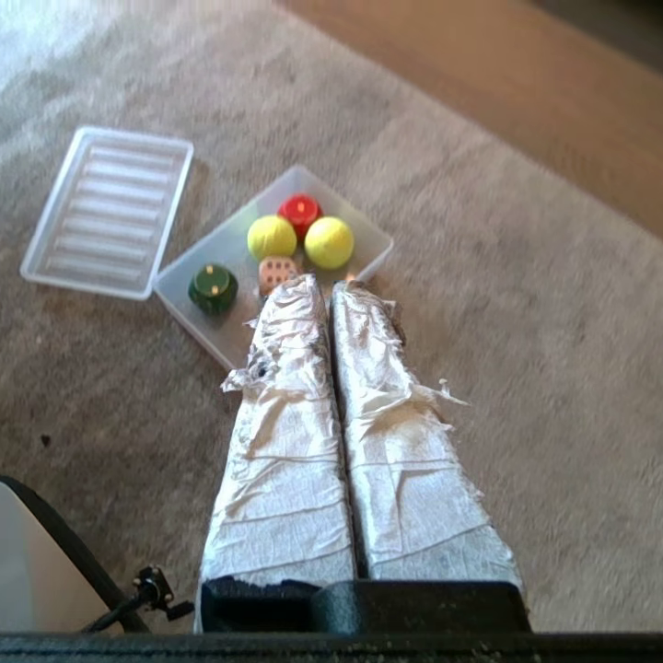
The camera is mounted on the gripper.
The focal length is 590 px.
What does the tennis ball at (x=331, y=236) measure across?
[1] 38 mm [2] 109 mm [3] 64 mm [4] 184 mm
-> [3]
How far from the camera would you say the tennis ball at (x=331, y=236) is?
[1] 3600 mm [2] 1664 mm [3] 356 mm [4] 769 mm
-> [4]
